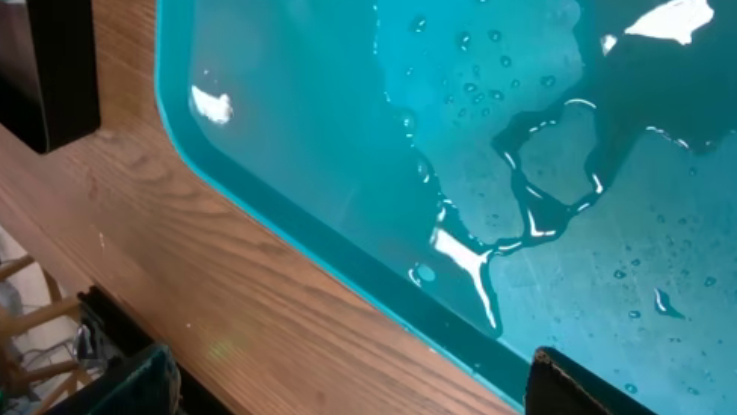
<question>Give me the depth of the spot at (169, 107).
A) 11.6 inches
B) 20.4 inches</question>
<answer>A</answer>
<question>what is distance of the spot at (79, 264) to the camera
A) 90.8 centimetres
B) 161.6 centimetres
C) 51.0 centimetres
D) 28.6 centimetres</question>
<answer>C</answer>
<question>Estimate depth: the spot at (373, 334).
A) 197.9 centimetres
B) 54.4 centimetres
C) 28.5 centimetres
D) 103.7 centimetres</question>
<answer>C</answer>
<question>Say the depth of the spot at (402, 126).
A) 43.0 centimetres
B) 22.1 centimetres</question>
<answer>B</answer>
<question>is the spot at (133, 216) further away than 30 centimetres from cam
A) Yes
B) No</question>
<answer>A</answer>
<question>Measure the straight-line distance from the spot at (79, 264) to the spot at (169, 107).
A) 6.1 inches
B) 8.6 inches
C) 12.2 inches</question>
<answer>C</answer>
